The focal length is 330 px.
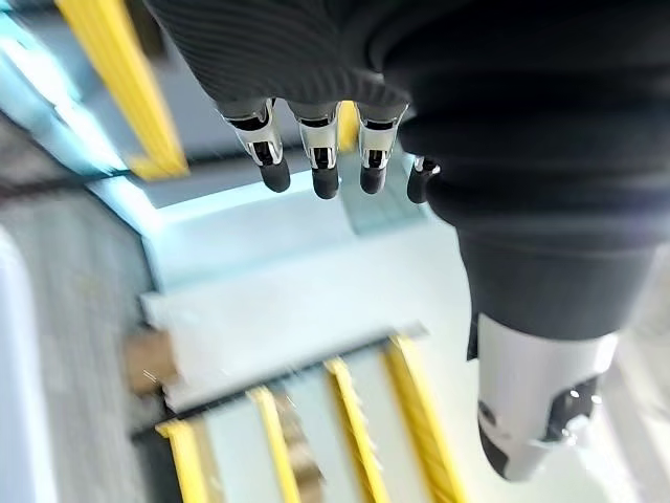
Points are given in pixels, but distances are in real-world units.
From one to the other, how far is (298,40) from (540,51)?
0.139 ft

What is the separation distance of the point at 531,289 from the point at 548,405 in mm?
29

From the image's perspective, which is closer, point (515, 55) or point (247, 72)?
point (515, 55)

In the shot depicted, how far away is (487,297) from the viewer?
6.8 cm

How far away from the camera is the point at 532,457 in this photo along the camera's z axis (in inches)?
3.14

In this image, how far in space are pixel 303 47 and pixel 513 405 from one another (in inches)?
3.48

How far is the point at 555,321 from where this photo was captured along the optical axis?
6.2 centimetres

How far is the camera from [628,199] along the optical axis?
0.048m

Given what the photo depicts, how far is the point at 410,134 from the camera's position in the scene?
62mm

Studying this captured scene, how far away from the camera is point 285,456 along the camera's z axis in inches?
50.56

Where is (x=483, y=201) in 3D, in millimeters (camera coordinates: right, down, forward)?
(24, -12, 57)

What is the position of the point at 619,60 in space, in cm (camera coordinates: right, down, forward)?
(3.4, -2.6, 4.0)

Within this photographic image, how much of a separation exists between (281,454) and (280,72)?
144.1cm

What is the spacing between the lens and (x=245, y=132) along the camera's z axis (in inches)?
5.32

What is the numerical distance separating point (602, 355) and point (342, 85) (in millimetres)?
78

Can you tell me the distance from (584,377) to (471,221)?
3.9cm

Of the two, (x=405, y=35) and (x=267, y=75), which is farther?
(x=267, y=75)

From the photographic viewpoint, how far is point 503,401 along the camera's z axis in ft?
0.252

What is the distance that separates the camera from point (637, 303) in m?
0.059

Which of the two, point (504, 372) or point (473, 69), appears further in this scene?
point (504, 372)

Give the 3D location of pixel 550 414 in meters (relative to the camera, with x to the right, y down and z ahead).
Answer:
(0.045, 0.032, 0.072)
